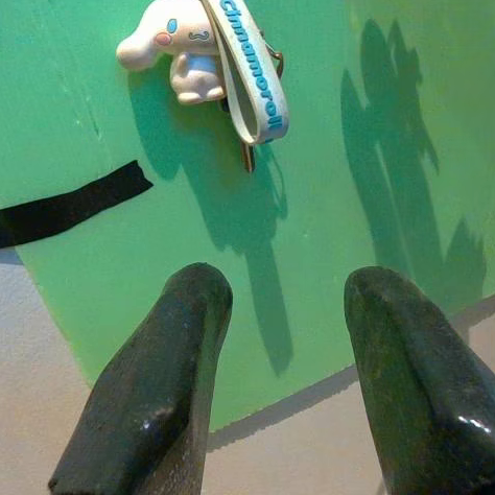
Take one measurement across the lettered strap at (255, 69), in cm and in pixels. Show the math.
True size ≈ 1.9 cm
Opposite edges: (225, 79), (275, 64)
Apparent size = sqrt((275 - 225)^2 + (79 - 64)^2) = 52 px
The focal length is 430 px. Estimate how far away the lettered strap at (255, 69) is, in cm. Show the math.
Distance from the camera = focal length * true size / apparent size = 430 * 1.9 / 52 = 15.7 cm
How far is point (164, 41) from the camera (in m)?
0.152
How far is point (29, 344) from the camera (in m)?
0.211
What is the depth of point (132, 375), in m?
0.063
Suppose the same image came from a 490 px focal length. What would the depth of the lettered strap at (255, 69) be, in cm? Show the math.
Distance from the camera = focal length * true size / apparent size = 490 * 1.9 / 52 = 17.9 cm
